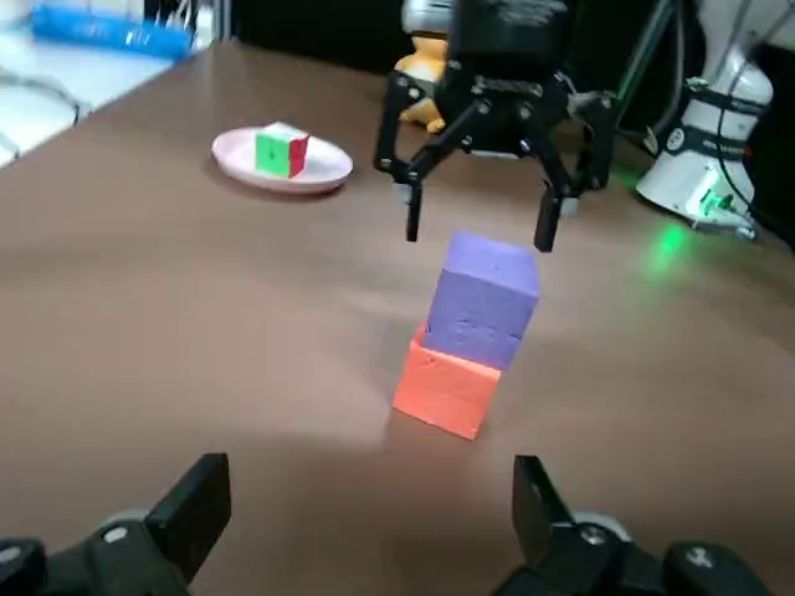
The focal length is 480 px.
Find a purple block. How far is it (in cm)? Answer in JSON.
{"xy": [487, 291], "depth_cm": 28.6}
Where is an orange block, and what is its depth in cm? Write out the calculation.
Pixel: (445, 390)
Endpoints: (405, 366), (488, 404)
Size in pixels = √((488 − 405)² + (404 − 366)²) = 91 px
True size ≈ 6.0 cm
Distance from the camera = focal length × true size ÷ size in pixels = 480 × 6.0 ÷ 91 = 31.6 cm
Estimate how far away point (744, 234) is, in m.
0.87
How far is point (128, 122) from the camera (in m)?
0.69
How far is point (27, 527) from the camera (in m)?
0.23
